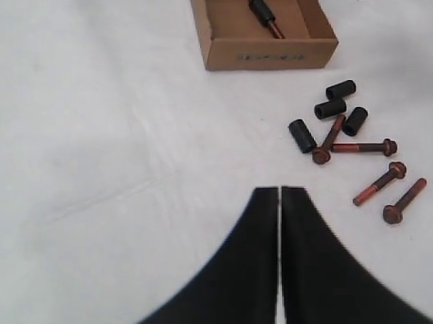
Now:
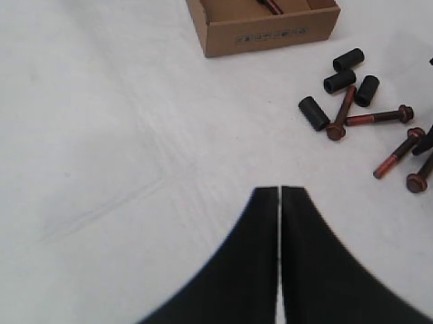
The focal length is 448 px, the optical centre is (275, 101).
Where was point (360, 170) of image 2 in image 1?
[340, 195]
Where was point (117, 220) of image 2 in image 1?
[102, 214]
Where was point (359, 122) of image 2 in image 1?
[345, 149]
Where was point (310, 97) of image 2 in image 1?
[301, 120]
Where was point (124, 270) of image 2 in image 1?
[101, 264]
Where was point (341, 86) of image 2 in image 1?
[331, 114]
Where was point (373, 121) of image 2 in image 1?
[357, 150]
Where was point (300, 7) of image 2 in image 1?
[301, 35]
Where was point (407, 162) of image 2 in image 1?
[385, 193]
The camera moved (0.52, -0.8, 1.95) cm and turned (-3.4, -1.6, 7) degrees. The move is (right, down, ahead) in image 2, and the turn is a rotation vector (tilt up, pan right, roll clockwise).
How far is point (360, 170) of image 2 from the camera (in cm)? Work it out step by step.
Match in image 1: (340, 195)
Lens distortion: small
Without the rotation = (340, 195) rotated by (3.4, 1.6, -7) degrees = (361, 159)
Parallax in y = 159 − 170 = -11 px
Pixels from centre = 159 − 101 = 58 px
Depth = (focal length × move down − pixels from centre × move ahead) / parallax = (448 × (-0.8) − 58 × 1.95) / (-11) = (-358.4 − 113.1) / (-11) = -471.5 / (-11) = 42.9 cm
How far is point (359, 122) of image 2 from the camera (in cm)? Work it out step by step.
Match in image 1: (345, 149)
Lens distortion: small
Without the rotation = (345, 149) rotated by (3.4, 1.6, -7) degrees = (361, 113)
Parallax in y = 113 − 122 = -9 px, too small to triangulate
Depth ≈ 45.2 cm
